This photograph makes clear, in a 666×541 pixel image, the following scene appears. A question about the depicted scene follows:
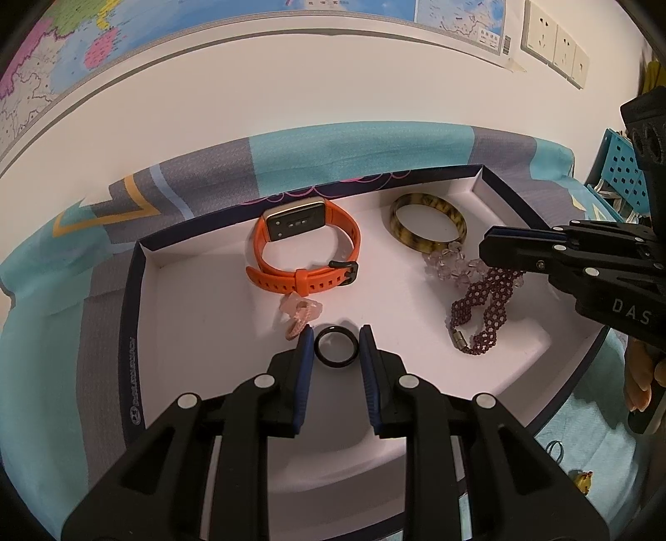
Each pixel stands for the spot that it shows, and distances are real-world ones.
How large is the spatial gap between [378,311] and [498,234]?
82 mm

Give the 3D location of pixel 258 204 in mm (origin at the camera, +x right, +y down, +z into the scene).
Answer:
(-49, -42, 157)

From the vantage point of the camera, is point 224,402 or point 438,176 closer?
point 224,402

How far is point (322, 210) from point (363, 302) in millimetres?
66

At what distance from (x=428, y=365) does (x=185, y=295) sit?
5.85 inches

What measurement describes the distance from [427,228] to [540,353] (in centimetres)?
12.5

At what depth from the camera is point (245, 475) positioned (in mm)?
43

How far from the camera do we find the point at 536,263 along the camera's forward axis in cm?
10.2

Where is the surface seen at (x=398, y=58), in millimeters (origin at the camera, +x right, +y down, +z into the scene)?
(61, -199, 177)

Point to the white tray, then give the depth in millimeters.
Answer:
(199, 300), 140 millimeters

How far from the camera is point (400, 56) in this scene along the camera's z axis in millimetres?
175

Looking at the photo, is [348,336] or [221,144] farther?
[221,144]

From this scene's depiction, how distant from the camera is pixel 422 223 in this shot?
0.188 m

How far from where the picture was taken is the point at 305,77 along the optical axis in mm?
172

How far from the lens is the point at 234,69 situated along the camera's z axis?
147 mm

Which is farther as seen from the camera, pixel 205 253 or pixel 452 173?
pixel 452 173

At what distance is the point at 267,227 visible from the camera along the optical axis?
0.159 metres

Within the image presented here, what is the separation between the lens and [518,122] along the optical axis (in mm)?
264
